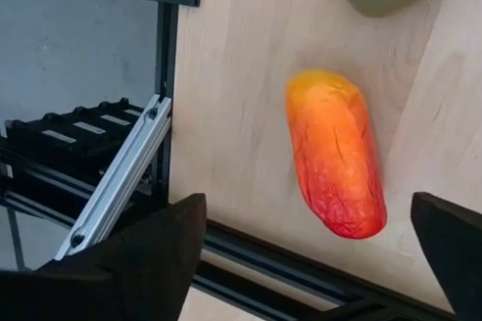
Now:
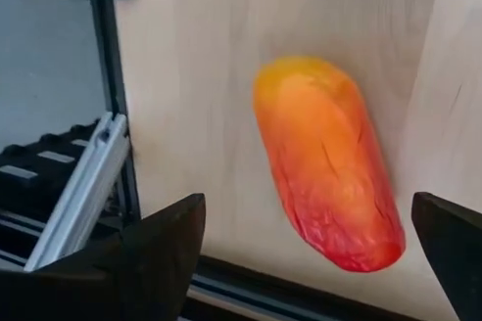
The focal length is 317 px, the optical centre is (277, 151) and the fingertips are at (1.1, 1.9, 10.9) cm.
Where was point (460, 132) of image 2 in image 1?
[437, 140]
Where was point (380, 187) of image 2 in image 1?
[373, 174]
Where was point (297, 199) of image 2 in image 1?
[310, 175]
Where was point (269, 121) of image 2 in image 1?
[296, 116]
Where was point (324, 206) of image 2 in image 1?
[330, 183]
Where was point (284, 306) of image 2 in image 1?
[287, 270]
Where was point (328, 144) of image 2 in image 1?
[340, 137]
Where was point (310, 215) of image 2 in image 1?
[318, 189]
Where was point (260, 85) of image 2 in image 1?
[291, 89]
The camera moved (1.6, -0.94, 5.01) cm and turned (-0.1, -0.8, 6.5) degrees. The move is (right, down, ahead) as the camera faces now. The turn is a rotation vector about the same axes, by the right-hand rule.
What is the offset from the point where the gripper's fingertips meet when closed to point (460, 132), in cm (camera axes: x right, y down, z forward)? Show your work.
In image 1: (437, 140)
Lens distortion: small
Corrected for the turn = (437, 140) rotated by (0.1, 0.8, -6.5) degrees = (440, 121)
Shift in x = 440 - 460 = -20 px
Pixels from centre = 440 - 277 = 163 px
Depth = (focal length · move right - pixels from centre · move ahead) / shift = (317 · 1.6 - 163 · 5.01) / (-20) = (507.2 - 816.63) / (-20) = -309.43 / (-20) = 15.5 cm
Right of the camera = (x - centre x) · depth / focal length = (460 - 277) · 15.5 / 317 = 8.9 cm
Down from the camera = (y - centre y) · depth / focal length = (132 - 151) · 15.5 / 317 = -0.9 cm
Offset = (right, down, depth) - fingertips = (8.9, -0.9, 15.5) - (1.1, 1.9, 10.9) = (7.8, -2.8, 4.6) cm
If I closed now, would that point be between the fingertips? no
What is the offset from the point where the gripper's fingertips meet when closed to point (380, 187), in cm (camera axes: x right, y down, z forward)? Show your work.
In image 1: (373, 174)
Lens distortion: small
Corrected for the turn = (373, 174) rotated by (0.1, 0.8, -6.5) degrees = (380, 162)
Shift in y = 162 - 187 = -25 px
Pixels from centre = 162 - 151 = 11 px
Depth = (focal length · move down - pixels from centre · move ahead) / shift = (317 · (-0.94) - 11 · 5.01) / (-25) = (-297.98 - 55.11) / (-25) = -353.09 / (-25) = 14.1 cm
Right of the camera = (x - centre x) · depth / focal length = (380 - 277) · 14.1 / 317 = 4.6 cm
Down from the camera = (y - centre y) · depth / focal length = (187 - 151) · 14.1 / 317 = 1.6 cm
Offset = (right, down, depth) - fingertips = (4.6, 1.6, 14.1) - (1.1, 1.9, 10.9) = (3.5, -0.3, 3.2) cm
If I closed now, would that point be between the fingertips? no
